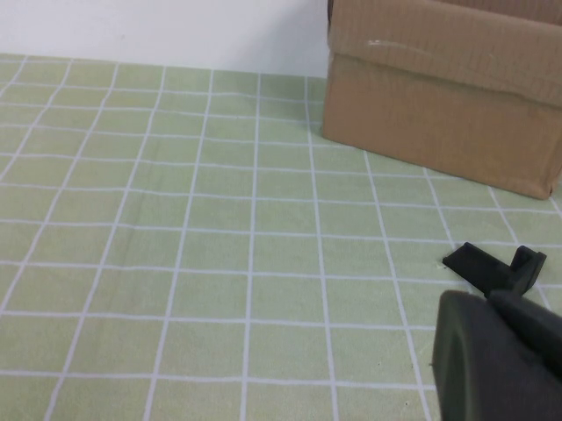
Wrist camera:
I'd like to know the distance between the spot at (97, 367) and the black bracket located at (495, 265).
0.257 metres.
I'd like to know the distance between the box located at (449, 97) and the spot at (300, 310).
0.205 metres.
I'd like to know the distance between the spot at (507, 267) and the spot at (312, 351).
0.144 metres.
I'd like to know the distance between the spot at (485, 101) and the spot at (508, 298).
0.332 metres.
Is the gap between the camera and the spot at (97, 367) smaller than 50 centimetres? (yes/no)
Yes.
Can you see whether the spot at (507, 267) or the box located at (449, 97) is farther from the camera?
The box located at (449, 97).
